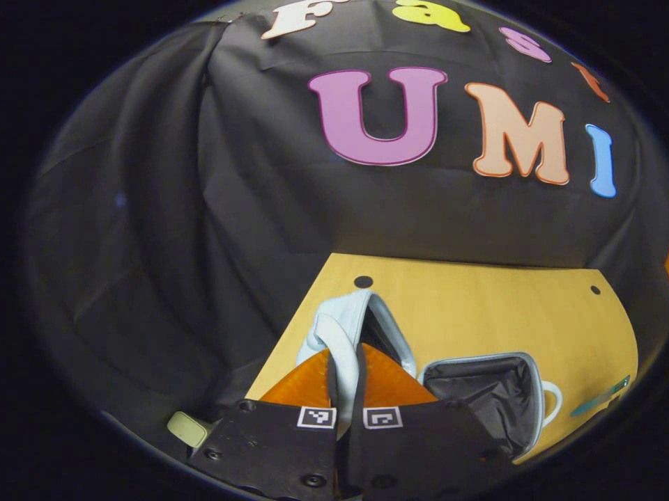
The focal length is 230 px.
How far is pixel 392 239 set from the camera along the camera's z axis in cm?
60.3

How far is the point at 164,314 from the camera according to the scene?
51.3 cm

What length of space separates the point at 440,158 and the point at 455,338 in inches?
17.60

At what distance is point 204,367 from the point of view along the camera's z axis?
631 mm

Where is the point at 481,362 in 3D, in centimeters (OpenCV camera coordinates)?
(23.6, 20.8, 26.2)

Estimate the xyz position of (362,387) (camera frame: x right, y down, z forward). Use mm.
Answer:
(12, 72, 85)

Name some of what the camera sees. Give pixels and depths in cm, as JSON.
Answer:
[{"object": "worktop", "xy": [498, 312], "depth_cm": 39.9}]

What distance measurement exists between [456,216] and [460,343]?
1.133ft

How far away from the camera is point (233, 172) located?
0.605 metres

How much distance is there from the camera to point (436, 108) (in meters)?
0.349

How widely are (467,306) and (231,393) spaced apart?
94.5 centimetres

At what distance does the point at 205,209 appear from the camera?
2.037ft

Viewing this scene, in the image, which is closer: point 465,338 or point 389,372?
point 389,372

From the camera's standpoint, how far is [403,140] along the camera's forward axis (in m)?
0.423

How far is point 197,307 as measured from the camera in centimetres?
62.8

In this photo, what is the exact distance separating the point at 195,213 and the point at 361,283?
0.550 m

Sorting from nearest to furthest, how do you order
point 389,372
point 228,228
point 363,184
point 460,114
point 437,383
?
point 389,372
point 437,383
point 460,114
point 363,184
point 228,228

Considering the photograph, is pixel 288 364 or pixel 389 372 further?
pixel 288 364
